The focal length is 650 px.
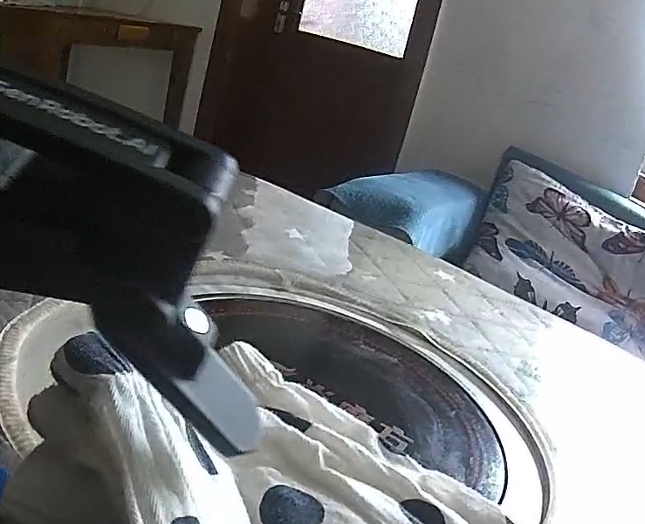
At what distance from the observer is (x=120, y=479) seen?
0.467 feet

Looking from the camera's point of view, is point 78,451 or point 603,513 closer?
point 78,451

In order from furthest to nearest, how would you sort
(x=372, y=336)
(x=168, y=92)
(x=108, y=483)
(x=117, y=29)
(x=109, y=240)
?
1. (x=168, y=92)
2. (x=117, y=29)
3. (x=372, y=336)
4. (x=108, y=483)
5. (x=109, y=240)

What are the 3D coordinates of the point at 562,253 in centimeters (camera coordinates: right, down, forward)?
(69.0, -5.1, 178.9)

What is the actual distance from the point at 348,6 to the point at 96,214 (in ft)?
9.125

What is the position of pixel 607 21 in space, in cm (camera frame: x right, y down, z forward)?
(95.0, -82.2, 189.7)

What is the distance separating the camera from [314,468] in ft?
0.738

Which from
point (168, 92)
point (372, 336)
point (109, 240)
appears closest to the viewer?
point (109, 240)

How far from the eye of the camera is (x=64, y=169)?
11.5 cm

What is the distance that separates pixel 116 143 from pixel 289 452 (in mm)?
145

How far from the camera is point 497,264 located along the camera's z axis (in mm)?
1768

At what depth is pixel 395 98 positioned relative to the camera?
7.894ft

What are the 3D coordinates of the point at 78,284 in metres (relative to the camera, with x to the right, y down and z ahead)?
(-0.050, 0.004, 0.129)

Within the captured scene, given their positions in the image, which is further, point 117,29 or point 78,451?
point 117,29

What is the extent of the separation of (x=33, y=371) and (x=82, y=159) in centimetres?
23.1

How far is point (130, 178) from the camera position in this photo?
4.60 inches

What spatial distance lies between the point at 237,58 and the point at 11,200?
8.901 ft

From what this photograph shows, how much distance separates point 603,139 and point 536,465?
1.872m

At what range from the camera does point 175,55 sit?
8.644ft

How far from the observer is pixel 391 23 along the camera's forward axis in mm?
2573

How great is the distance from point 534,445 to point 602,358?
24.0 cm

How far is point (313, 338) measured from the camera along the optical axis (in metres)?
0.431

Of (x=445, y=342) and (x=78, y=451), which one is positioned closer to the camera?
(x=78, y=451)
